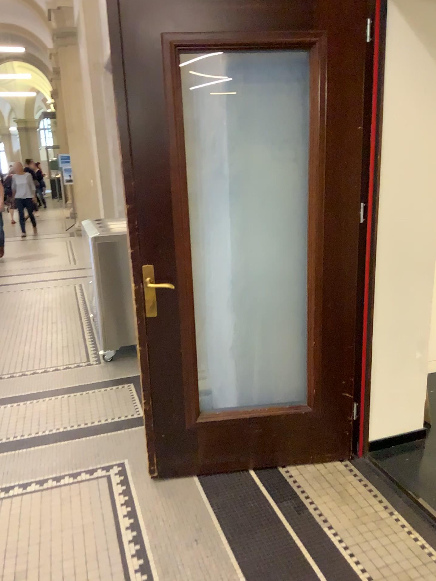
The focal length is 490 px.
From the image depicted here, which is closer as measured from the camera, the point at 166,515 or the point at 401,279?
the point at 166,515

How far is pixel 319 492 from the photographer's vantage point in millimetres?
2272

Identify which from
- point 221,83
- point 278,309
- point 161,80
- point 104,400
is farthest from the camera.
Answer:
point 104,400

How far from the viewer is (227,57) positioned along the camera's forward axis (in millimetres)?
2181

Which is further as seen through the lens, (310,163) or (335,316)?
(335,316)

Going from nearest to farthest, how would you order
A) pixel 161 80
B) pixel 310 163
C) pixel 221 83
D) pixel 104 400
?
pixel 161 80
pixel 310 163
pixel 221 83
pixel 104 400

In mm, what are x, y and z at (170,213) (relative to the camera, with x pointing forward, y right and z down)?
(2072, -202, -329)

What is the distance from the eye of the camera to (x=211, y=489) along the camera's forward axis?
231 cm

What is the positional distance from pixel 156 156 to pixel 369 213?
3.23ft

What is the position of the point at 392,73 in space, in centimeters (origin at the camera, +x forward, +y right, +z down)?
(207, 74, -92)

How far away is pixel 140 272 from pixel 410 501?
157 cm

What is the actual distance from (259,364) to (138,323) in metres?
0.73

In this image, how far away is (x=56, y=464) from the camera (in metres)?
2.56

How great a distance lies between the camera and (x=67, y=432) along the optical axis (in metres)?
2.86

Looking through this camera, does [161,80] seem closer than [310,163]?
Yes

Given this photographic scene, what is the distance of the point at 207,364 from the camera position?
111 inches

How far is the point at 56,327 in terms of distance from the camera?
470 centimetres

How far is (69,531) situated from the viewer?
6.86ft

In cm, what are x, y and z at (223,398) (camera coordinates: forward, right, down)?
(274, 3, 61)

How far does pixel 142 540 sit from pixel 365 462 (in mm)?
1152

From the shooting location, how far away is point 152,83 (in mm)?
1941

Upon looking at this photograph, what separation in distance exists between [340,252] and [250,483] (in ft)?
3.89

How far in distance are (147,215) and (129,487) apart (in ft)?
4.29
